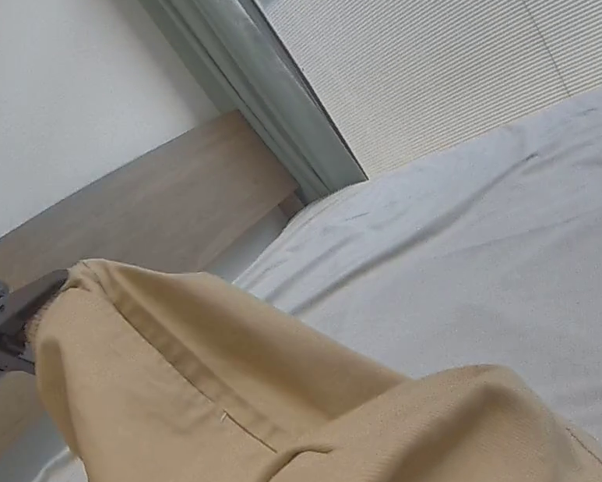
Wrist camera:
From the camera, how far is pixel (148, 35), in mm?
I'd estimate 1427mm.

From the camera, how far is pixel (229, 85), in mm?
I'd estimate 1428mm.

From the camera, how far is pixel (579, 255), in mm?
I'd estimate 386mm.

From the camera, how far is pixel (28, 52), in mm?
I'd estimate 1087mm.

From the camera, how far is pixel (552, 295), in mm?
I'd estimate 366mm.

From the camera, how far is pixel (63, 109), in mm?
I'd estimate 1128mm.

